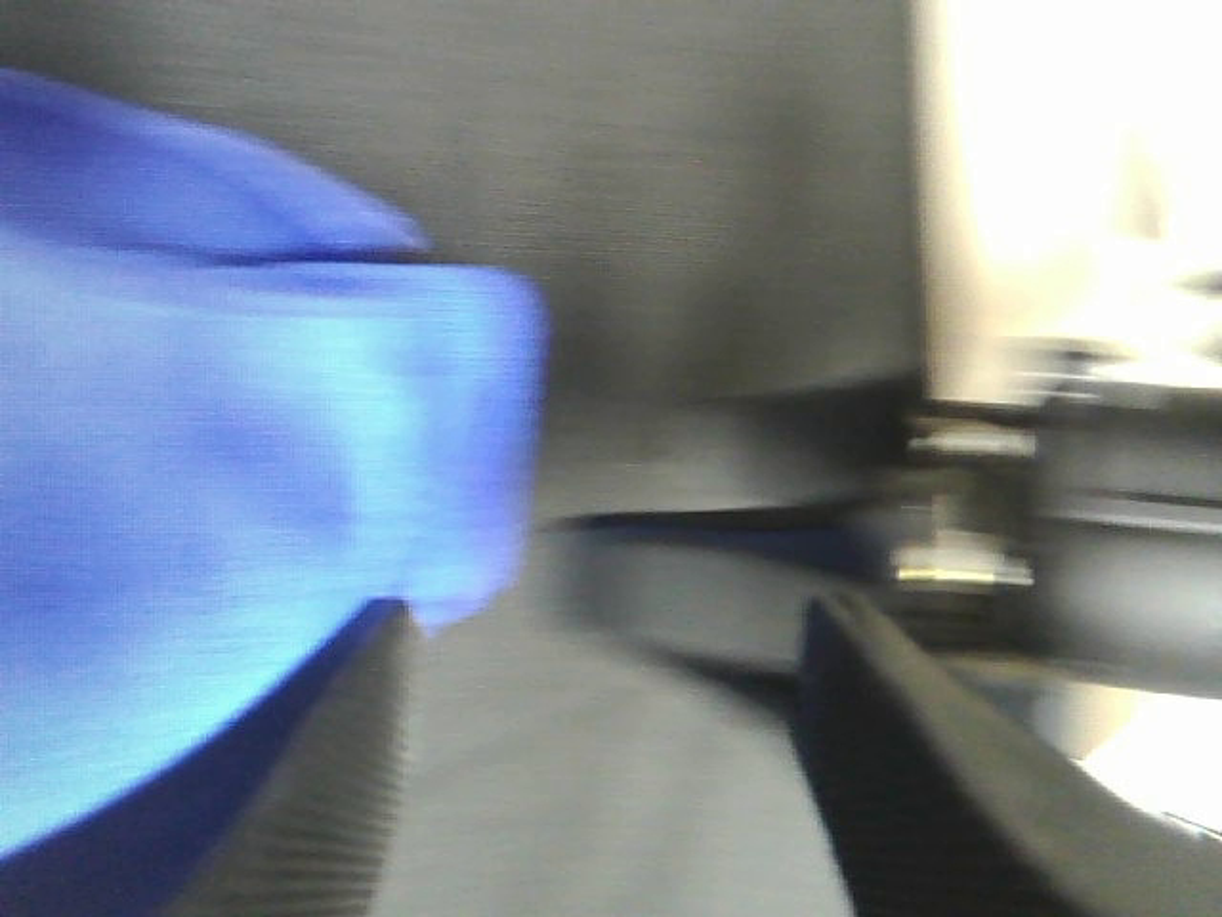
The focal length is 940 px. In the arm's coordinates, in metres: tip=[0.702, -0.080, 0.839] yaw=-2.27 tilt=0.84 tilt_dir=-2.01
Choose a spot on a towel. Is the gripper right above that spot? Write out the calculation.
Towel: pixel (231, 516)
Where the gripper would land: (224, 512)
Gap right in the picture: about 0.002 m
Gap up in the picture: about -0.001 m
Picture right, in the arm's axes = (cos(yaw), sin(yaw)) = (cos(-2.27), sin(-2.27)) = (-0.644, -0.765)
Picture up, in the arm's axes = (-sin(yaw), cos(yaw)) = (0.765, -0.644)
Move = gap right * picture right + gap up * picture up = 0.002 * (-0.644, -0.765) + (-0.001) * (0.765, -0.644) = (-0.002, -0.001) m
Target = tip + move = (0.702, -0.080) + (-0.002, -0.001) = (0.700, -0.081) m
Distance to move = sqrt((-0.002)^2 + (-0.001)^2) = 0.002 m
Lined up (within 0.02 m)? 0.002 < 0.02, so yes
